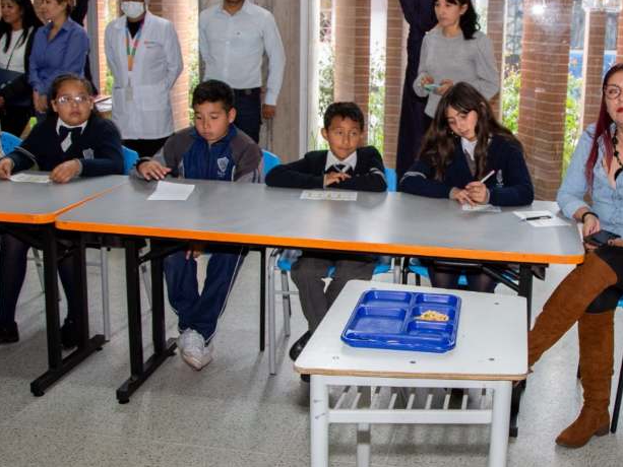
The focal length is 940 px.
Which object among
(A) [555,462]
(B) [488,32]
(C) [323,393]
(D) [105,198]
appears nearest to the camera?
(C) [323,393]

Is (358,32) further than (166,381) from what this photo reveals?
Yes

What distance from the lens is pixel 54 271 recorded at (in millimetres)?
3424

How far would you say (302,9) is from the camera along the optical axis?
18.9 feet

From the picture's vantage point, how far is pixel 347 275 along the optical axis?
3.45 metres

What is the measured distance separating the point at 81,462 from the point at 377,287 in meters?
1.17

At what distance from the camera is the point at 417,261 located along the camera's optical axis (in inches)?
138

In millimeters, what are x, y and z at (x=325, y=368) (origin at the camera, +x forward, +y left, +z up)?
(1922, -30, -275)

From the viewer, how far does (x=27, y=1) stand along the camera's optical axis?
5.75 meters

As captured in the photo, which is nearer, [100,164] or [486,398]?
[486,398]

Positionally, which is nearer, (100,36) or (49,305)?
(49,305)

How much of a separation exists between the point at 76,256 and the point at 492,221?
5.10 ft

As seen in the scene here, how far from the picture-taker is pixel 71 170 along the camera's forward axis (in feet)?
12.2

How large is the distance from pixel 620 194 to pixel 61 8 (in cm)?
353

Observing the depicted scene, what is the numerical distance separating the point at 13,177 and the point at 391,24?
2694 mm

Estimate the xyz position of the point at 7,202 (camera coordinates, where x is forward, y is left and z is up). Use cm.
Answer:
(335, 105, 11)

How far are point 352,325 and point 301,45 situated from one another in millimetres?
3914

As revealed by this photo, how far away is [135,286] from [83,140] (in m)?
0.87

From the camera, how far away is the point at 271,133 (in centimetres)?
557

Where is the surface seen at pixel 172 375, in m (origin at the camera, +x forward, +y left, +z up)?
(3.61, 0.52, -0.54)

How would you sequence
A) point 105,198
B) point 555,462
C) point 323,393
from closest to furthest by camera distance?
point 323,393 → point 555,462 → point 105,198

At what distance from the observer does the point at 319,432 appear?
198 cm

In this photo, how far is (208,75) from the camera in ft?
17.3
